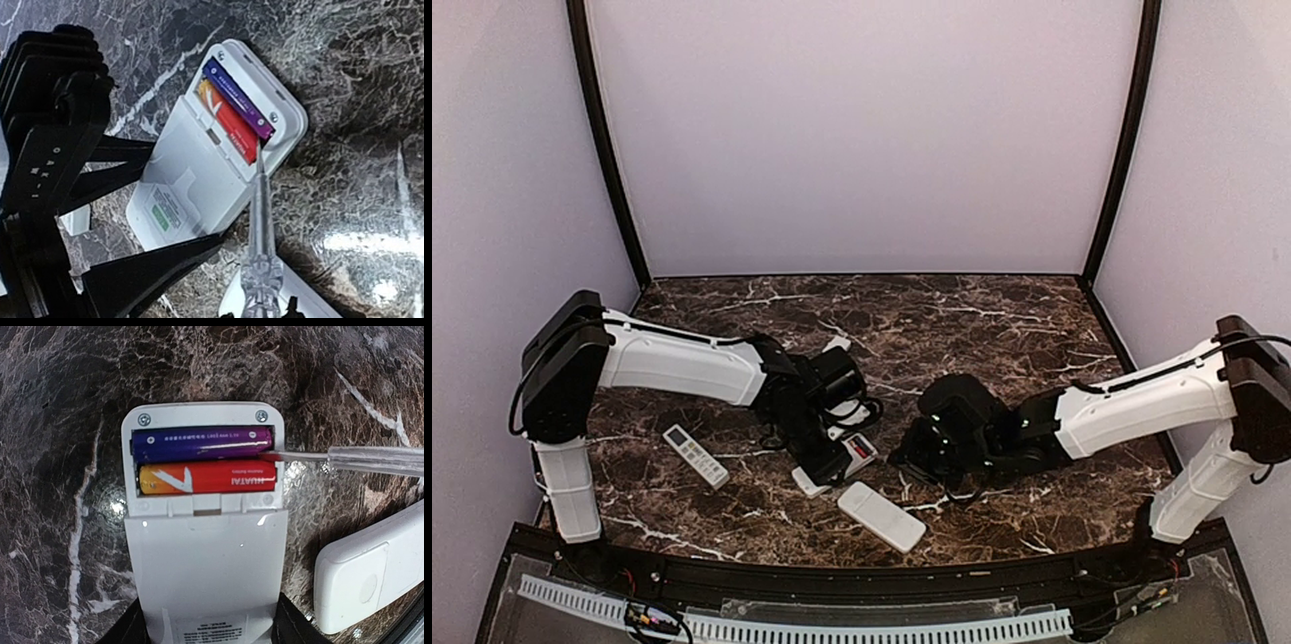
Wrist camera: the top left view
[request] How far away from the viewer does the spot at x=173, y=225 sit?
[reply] The depth is 20.0 cm.
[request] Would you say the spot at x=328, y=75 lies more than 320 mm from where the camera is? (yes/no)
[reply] no
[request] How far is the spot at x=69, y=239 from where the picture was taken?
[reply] It's roughly 40.8 cm from the lens.
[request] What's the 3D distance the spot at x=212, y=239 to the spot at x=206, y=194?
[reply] About 2.1 cm.
